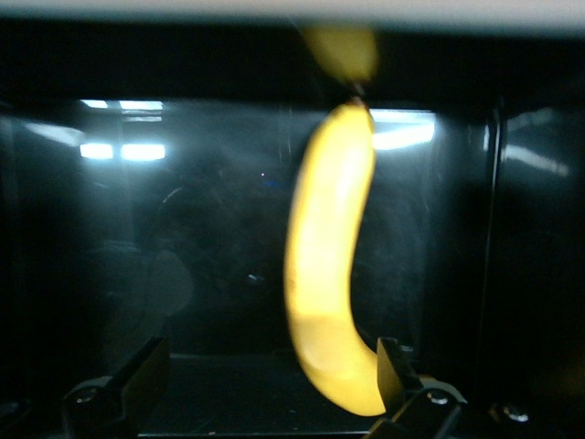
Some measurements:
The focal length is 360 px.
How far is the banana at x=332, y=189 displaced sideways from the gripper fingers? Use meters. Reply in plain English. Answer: Estimate: 0.029 meters to the right.
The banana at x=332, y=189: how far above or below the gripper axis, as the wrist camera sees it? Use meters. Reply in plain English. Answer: You need 0.078 meters up.
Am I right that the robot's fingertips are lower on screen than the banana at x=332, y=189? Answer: Yes.
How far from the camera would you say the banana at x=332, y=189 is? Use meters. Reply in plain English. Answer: The camera is 0.178 meters from the banana at x=332, y=189.
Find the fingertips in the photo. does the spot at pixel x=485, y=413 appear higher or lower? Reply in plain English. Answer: The spot at pixel x=485, y=413 is lower in the photo.
